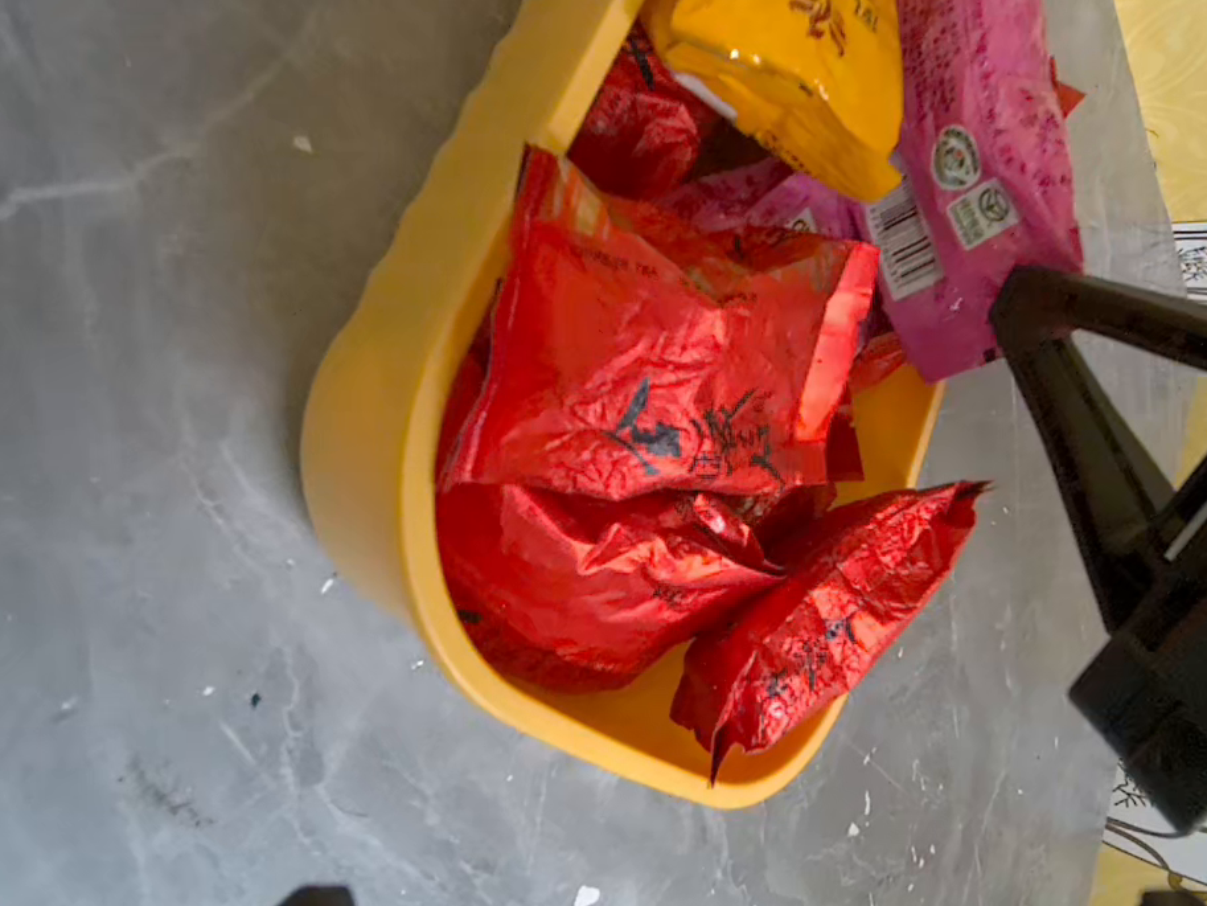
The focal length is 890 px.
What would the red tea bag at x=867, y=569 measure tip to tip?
~8.2cm.

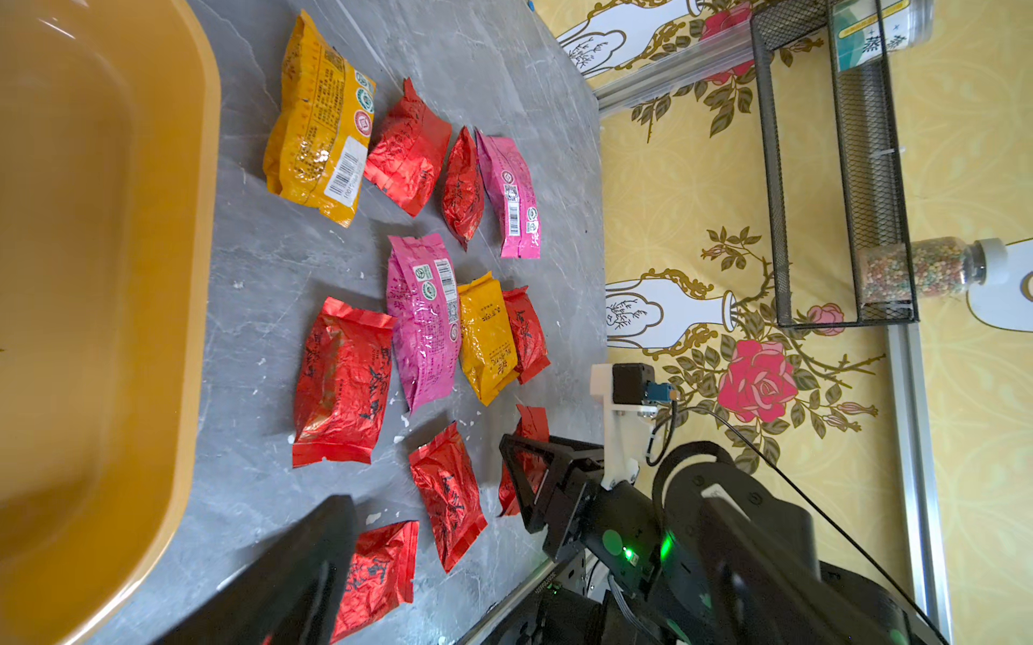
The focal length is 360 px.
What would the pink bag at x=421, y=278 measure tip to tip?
~13.0cm.

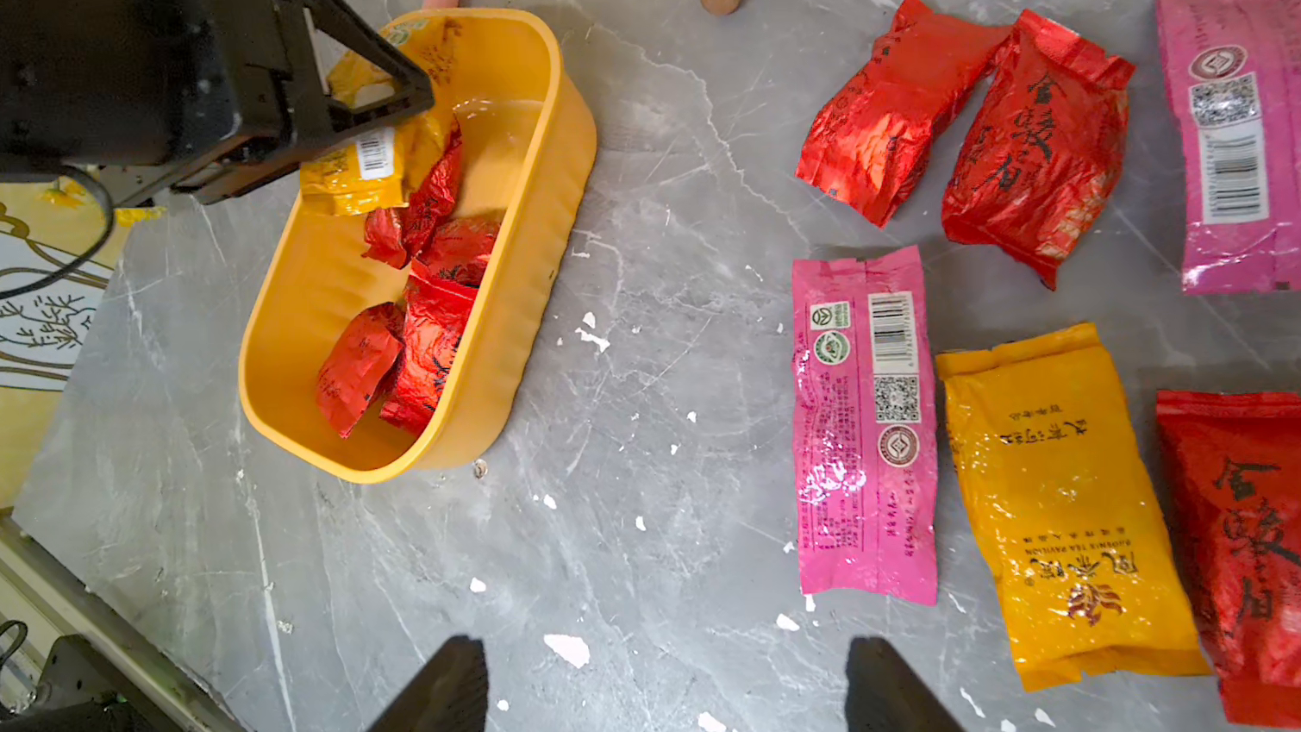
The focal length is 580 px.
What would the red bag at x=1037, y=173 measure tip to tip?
~8.9cm.

